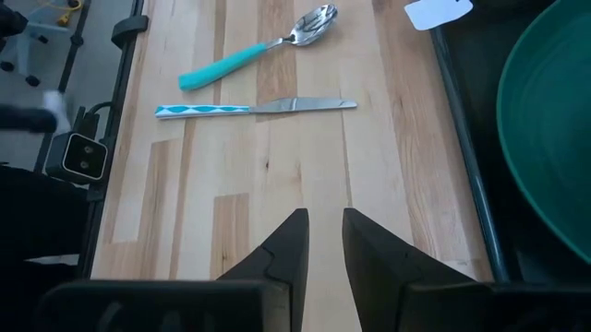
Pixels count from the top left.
gap between jaw tips and the knife near 298,104 (inches)?
8.3 inches.
Along the approach direction, how far must the gripper still advance to reach the round green plate near 545,87 (inches)?
5.6 inches.
The gripper must shift which way to line up with the round green plate near 545,87, left or right?
Right.
As viewed from the wrist camera, by how much is the round green plate near 545,87 above or below the gripper's line (inches)?
Up by 1.3 inches.
